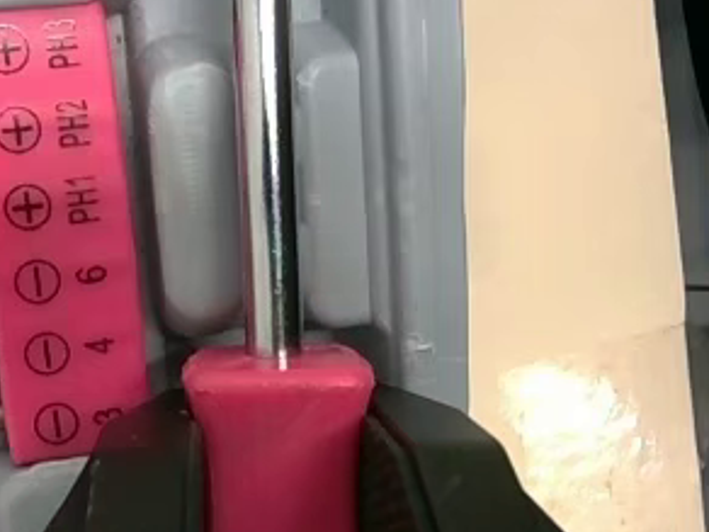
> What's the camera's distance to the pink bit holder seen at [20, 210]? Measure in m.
around 0.090 m
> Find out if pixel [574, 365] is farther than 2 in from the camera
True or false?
true
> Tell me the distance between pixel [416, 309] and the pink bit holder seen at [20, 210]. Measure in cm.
around 4.2 cm
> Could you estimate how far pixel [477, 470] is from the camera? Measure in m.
around 0.077 m
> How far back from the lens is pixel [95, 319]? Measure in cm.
around 9.4 cm
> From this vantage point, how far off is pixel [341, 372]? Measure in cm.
around 8.8 cm
